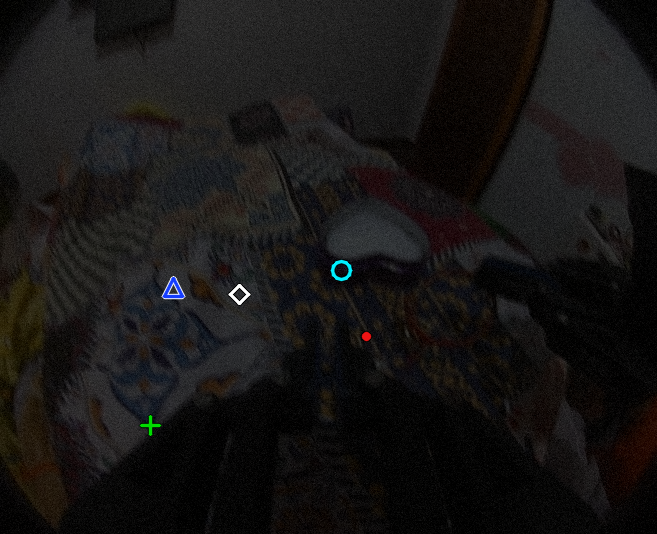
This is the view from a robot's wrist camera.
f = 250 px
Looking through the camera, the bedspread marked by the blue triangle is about seven inches away.
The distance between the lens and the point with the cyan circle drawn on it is eight inches.
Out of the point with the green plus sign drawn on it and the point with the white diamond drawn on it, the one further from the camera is the point with the white diamond drawn on it.
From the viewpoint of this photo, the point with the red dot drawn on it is seven inches away.
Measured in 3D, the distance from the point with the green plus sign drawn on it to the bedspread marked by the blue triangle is four inches.
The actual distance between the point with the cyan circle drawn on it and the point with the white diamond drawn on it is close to three inches.
